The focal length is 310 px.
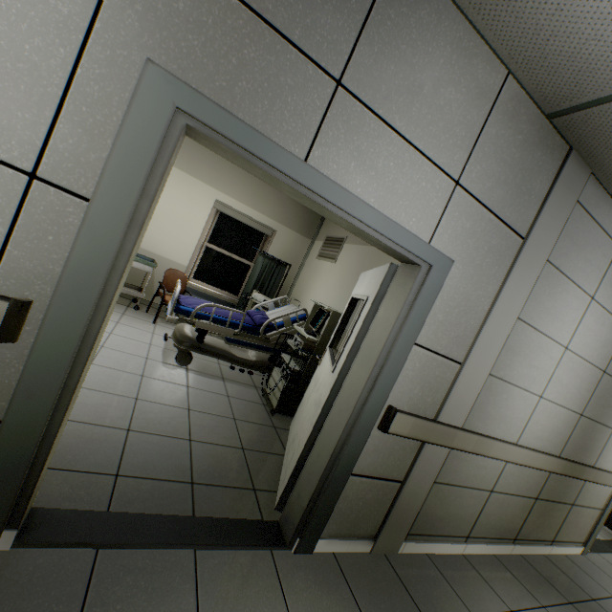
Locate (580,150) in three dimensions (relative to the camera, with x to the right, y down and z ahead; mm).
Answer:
(1902, -1075, 2117)

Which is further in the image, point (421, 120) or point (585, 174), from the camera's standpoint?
point (585, 174)

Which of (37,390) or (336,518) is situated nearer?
(37,390)

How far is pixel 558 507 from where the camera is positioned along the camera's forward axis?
3.40m

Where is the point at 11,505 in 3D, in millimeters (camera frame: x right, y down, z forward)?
(-1294, 877, 1347)

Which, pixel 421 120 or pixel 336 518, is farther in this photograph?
pixel 336 518

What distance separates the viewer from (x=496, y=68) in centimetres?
178

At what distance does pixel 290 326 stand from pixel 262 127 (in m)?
3.14

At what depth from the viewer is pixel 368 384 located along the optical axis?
1.97 meters

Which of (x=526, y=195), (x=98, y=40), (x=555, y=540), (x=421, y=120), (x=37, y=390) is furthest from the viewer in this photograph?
(x=555, y=540)

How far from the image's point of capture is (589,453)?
11.1 feet

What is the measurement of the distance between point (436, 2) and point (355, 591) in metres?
3.43

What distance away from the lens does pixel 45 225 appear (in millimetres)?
1191

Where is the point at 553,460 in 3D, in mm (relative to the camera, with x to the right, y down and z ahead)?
(2434, 1521, 3014)

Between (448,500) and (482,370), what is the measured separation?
3.93 ft

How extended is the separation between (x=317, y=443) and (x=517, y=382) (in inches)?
69.8

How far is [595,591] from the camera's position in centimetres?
321

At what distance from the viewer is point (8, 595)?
1253mm

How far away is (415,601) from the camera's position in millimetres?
2094

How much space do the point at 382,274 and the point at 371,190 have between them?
76 centimetres

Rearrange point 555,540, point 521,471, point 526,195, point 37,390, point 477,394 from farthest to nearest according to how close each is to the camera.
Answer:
point 555,540 → point 521,471 → point 477,394 → point 526,195 → point 37,390

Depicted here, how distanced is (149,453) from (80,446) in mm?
451

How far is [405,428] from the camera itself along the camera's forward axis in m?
2.13
